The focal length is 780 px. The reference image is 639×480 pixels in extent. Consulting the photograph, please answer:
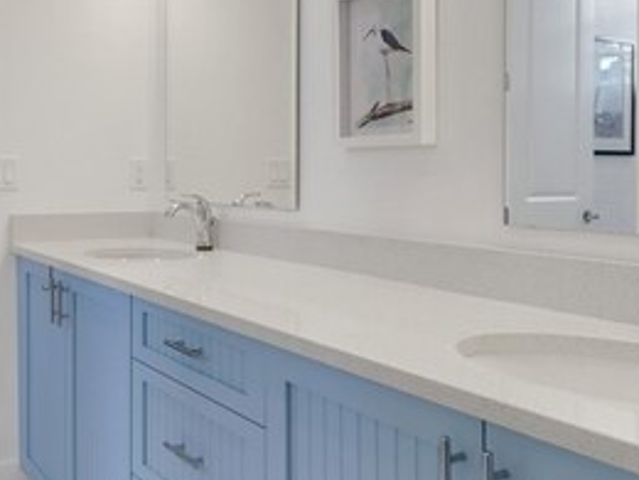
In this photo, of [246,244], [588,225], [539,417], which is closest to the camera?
[539,417]

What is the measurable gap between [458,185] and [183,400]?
0.74 m

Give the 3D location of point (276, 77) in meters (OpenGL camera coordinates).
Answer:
(-0.13, 0.47, -2.28)

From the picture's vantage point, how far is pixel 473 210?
1.75 meters

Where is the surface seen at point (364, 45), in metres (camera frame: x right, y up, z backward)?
(0.10, 0.48, -1.98)

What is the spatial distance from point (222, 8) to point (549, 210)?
1318mm

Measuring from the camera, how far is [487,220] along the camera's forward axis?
1718 millimetres

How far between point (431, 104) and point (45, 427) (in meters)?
1.43

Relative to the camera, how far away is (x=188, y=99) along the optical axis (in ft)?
8.61

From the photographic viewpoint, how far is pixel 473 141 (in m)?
1.74

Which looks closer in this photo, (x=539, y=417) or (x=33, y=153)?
(x=539, y=417)

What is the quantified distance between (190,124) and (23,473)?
4.26 feet

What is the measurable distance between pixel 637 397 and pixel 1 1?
2.13m

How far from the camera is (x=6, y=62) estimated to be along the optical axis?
2.42m

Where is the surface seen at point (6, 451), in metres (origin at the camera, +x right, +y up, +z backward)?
(-1.05, -0.71, -2.50)

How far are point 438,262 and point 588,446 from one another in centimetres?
91

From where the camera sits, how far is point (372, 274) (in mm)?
1906

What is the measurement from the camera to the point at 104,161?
2.68 metres

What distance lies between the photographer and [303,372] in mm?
1255

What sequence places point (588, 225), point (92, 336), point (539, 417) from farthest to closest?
point (92, 336) > point (588, 225) > point (539, 417)

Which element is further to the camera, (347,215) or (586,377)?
(347,215)

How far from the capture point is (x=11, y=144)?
96.3 inches
